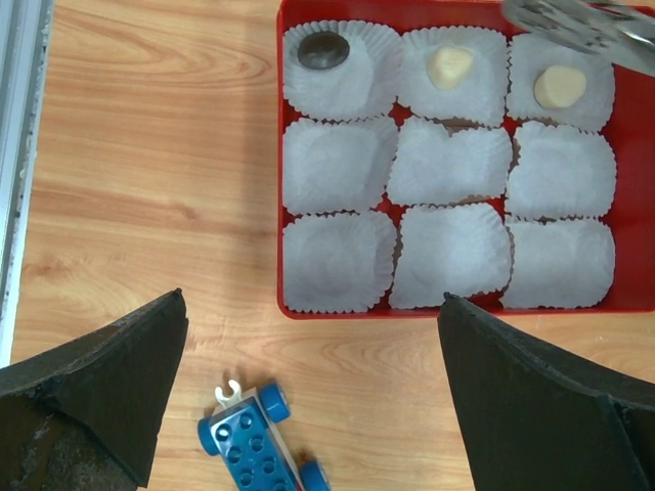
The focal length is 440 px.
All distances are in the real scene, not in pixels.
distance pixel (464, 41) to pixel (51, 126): 30.3 cm
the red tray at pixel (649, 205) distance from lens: 30.0 cm
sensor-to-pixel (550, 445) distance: 8.1 cm
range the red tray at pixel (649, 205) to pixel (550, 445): 28.8 cm
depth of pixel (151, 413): 11.6 cm
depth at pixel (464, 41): 32.1 cm
